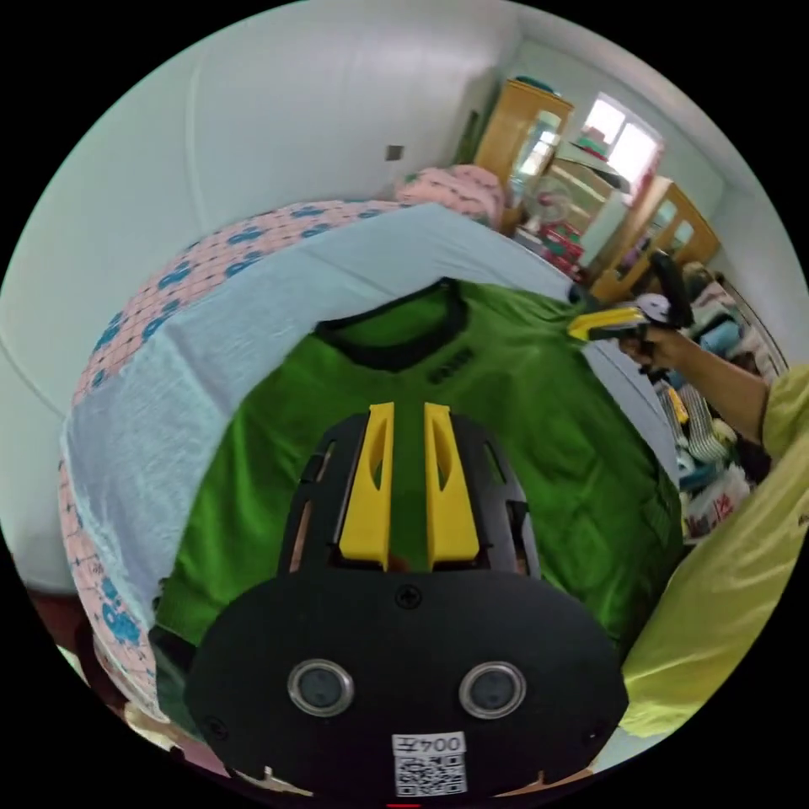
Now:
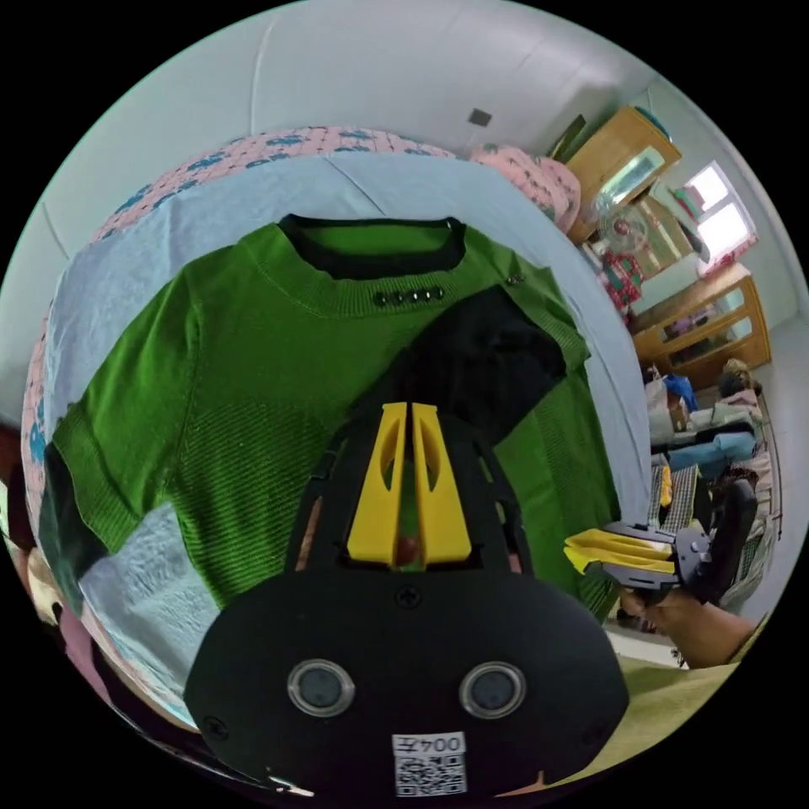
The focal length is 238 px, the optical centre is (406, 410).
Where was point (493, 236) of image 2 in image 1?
[474, 278]
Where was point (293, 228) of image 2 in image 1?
[332, 336]
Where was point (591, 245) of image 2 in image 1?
[523, 227]
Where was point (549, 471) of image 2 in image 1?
[597, 452]
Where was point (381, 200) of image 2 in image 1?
[379, 280]
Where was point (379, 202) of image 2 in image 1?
[379, 283]
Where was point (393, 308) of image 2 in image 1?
[449, 382]
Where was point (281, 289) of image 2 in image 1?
[357, 399]
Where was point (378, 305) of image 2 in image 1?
[438, 384]
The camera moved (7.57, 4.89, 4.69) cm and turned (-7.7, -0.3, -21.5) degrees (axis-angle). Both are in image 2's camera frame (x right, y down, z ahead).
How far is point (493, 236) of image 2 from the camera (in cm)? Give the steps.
Match in image 1: (474, 278)
Lens distortion: too large to triangulate
Depth ≈ 30.8 cm
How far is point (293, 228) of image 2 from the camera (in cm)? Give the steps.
Match in image 1: (332, 336)
Lens distortion: too large to triangulate
Depth ≈ 18.4 cm
